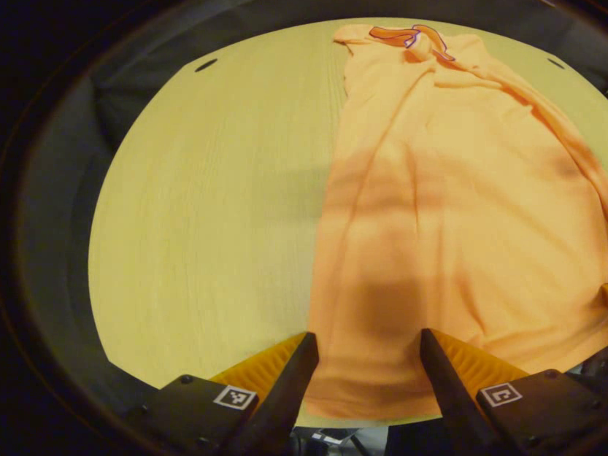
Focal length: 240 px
Looking at this photo, what's the depth of the pale wooden table at (x=208, y=212)?
1. 47 mm
2. 206 mm
3. 99 mm
4. 430 mm
Answer: 2
Determine the additional camera distance of pixel (x=271, y=163) over the orange fabric shirt at (x=463, y=212).
1. 60 mm
2. 113 mm
Answer: 1
Quick one: depth of pixel (x=260, y=392)?
1. 278 mm
2. 182 mm
3. 119 mm
4. 78 mm
Answer: 4
Estimate how far from the lens pixel (x=551, y=172) is.
1. 242 mm
2. 61 mm
3. 122 mm
4. 481 mm
Answer: 3
the depth at pixel (x=297, y=204)?
1. 182 mm
2. 823 mm
3. 85 mm
4. 387 mm
Answer: 1
Distance of pixel (x=385, y=321) from the lens?
1. 66 mm
2. 138 mm
3. 32 mm
4. 15 mm
Answer: 2
